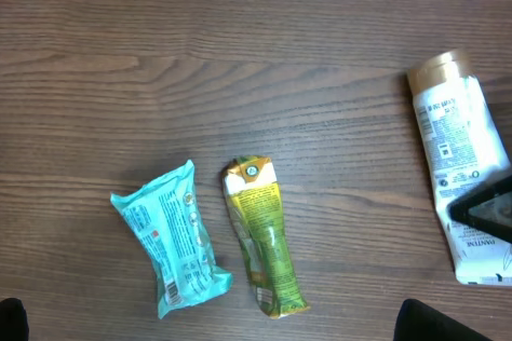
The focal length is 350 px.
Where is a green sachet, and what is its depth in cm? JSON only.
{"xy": [263, 234], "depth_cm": 28.5}
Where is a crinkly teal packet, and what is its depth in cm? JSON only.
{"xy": [172, 240], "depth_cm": 31.5}
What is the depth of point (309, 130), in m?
0.344
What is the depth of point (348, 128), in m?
0.343
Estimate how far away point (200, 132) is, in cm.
34.5
